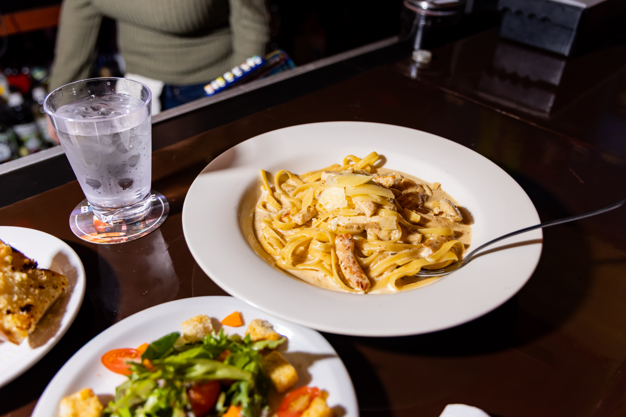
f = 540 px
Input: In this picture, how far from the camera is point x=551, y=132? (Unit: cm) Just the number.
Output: 64.0
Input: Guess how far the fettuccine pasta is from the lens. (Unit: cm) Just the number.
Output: 46.3
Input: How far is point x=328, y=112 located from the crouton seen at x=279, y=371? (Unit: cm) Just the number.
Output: 39.4
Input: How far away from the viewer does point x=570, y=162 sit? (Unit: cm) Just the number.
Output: 58.7
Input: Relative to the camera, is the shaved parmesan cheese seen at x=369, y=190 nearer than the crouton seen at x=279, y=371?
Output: No.
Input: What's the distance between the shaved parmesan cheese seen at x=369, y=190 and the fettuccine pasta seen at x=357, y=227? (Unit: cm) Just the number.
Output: 3.3
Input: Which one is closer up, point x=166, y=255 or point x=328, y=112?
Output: point x=166, y=255
